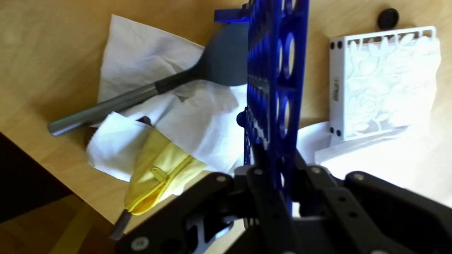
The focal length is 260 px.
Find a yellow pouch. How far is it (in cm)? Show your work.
Position in the image: (148, 176)
Endpoints: (132, 214), (180, 147)
Apparent size = √((180 - 132)² + (214 - 147)²) = 82 px
Actual size ≈ 10.8 cm
Distance from the camera = focal length · actual size / apparent size = 260 · 10.8 / 82 = 34.2 cm
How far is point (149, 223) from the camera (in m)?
0.09
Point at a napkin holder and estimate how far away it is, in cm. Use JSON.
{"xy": [374, 85], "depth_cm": 40.1}
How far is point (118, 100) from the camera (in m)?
0.35
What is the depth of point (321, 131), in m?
0.43
